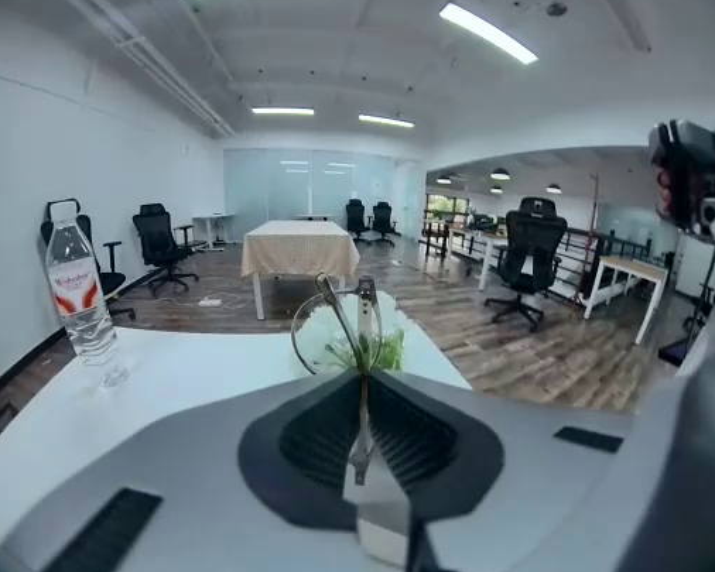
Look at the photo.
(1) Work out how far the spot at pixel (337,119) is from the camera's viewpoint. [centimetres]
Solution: 425.2 cm
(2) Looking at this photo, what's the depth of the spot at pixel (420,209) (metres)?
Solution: 5.524 m
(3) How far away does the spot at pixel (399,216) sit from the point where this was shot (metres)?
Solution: 5.798 m
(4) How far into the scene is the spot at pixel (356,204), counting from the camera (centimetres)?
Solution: 509.1 cm
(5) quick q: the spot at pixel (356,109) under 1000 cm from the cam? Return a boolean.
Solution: true
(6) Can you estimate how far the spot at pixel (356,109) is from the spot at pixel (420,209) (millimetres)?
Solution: 3144 mm
